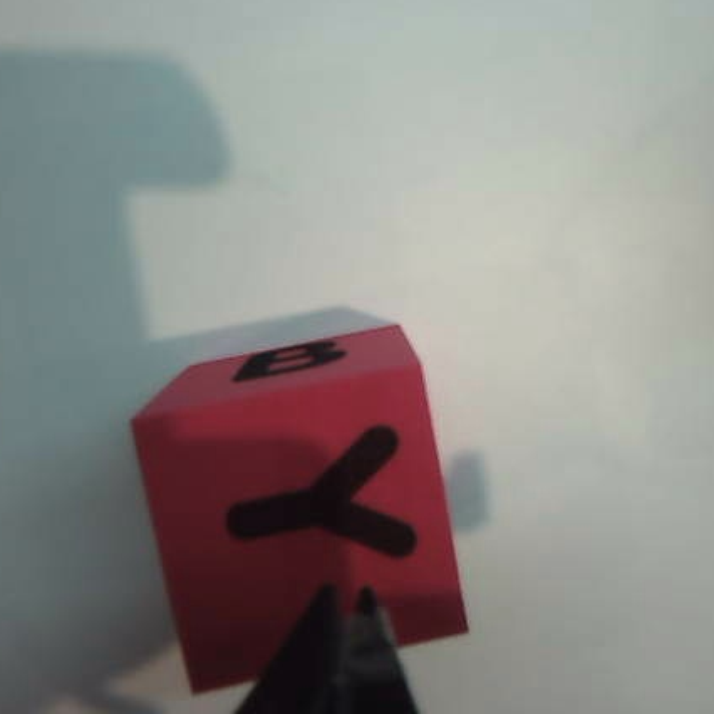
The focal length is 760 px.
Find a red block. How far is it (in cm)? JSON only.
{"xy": [290, 466], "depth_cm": 13.2}
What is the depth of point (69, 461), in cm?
17.9
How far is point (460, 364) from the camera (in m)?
0.186
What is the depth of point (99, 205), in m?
0.174
